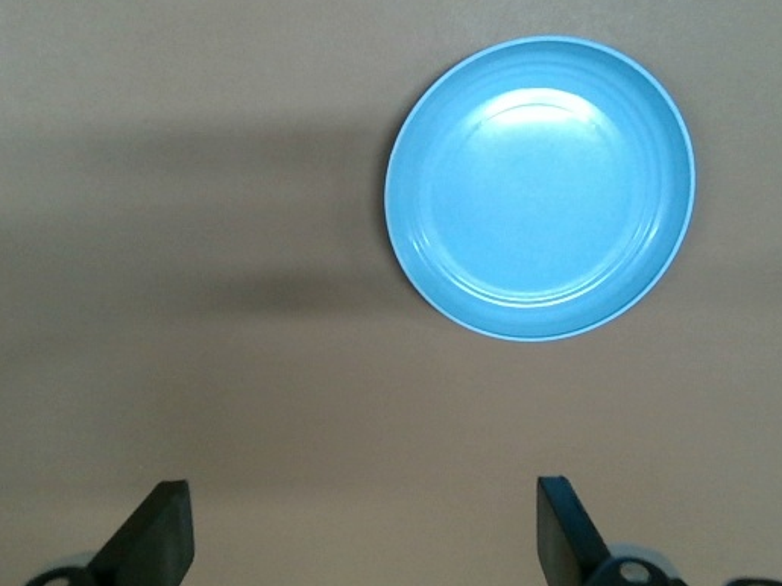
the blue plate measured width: 7.7 inches
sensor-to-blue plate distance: 15.5 inches
